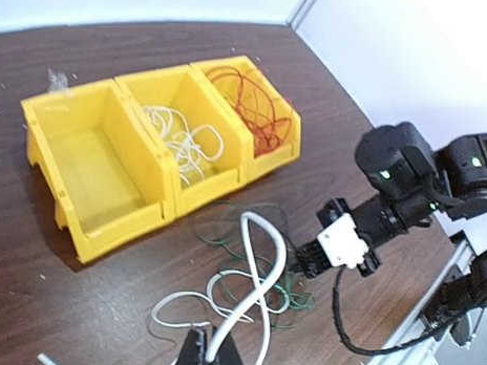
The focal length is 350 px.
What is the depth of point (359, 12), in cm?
77.4
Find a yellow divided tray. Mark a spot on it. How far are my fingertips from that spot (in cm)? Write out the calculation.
Where the fingertips would meet: pixel (209, 342), depth ≈ 9.3 cm
Yellow divided tray: pixel (108, 167), depth ≈ 43.6 cm
Forward = object depth − fingertip depth = 43.6 − 9.3 = 34.3 cm
Right of the fingertips ≈ -12.3 cm
Down from the fingertips ≈ -4.3 cm
Distance = √(forward² + right² + down²) = √(34.3² + (-12.3)² + (-4.3)²) = 36.7 cm
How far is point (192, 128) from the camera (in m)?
0.51
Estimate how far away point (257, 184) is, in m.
0.52
